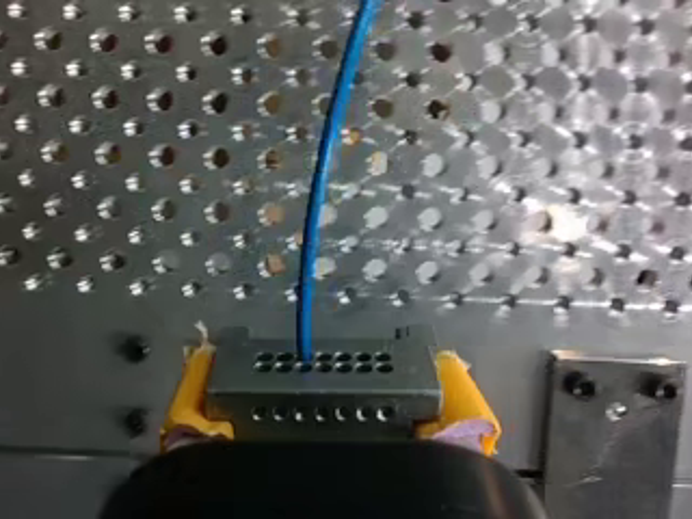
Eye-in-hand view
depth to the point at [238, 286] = 0.248 m.
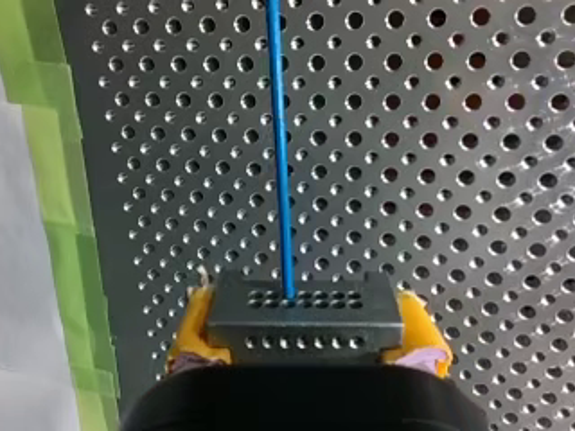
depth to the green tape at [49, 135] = 0.354 m.
